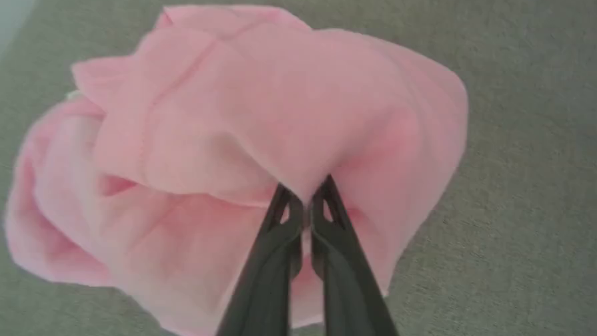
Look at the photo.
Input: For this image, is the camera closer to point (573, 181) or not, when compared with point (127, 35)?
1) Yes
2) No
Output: 1)
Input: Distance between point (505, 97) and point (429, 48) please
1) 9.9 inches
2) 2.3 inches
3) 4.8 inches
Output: 2)
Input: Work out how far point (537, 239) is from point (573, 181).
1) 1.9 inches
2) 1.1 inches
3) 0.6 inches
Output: 1)
